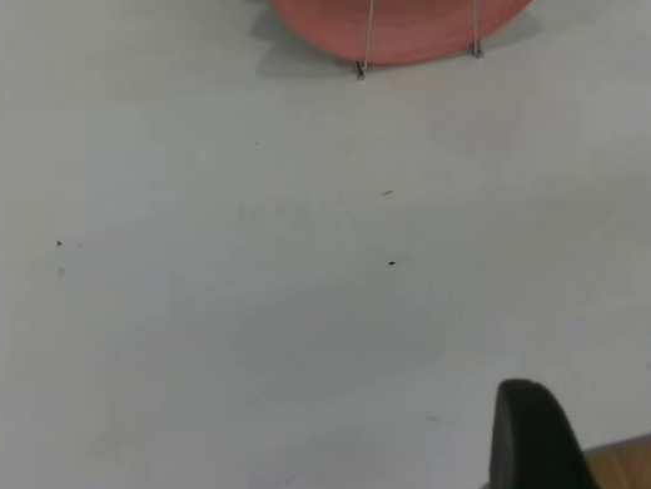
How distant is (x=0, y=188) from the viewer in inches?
20.17

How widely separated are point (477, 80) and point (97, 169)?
26.4 cm

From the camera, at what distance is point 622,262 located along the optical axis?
462 mm

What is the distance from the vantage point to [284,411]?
0.434 meters

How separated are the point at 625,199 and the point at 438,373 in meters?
0.164

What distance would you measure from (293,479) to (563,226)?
0.734 feet

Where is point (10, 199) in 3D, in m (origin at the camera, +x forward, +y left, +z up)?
(0.508, 0.206, 0.029)

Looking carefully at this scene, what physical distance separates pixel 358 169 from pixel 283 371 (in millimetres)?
144

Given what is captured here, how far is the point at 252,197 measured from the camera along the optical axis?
49.8 centimetres

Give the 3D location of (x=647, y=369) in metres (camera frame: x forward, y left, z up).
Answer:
(0.432, -0.181, -0.070)

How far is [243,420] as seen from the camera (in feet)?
1.419

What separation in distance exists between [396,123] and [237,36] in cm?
13.7

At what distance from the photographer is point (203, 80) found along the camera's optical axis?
543 millimetres

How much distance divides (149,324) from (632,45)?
0.375 meters

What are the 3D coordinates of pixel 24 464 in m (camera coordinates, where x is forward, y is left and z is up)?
(0.429, 0.167, -0.122)

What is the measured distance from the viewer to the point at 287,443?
426 millimetres

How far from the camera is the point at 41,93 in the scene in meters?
0.547

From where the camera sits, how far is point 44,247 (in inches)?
19.31
